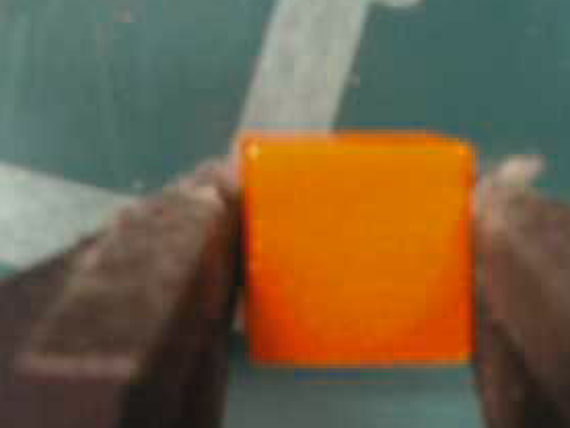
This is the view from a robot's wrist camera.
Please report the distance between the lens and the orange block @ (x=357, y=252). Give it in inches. 5.7
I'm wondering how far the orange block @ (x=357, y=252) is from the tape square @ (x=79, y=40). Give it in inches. 1.8
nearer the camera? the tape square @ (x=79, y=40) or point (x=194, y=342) point (x=194, y=342)
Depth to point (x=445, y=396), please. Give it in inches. 7.0
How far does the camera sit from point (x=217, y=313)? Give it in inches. 5.7
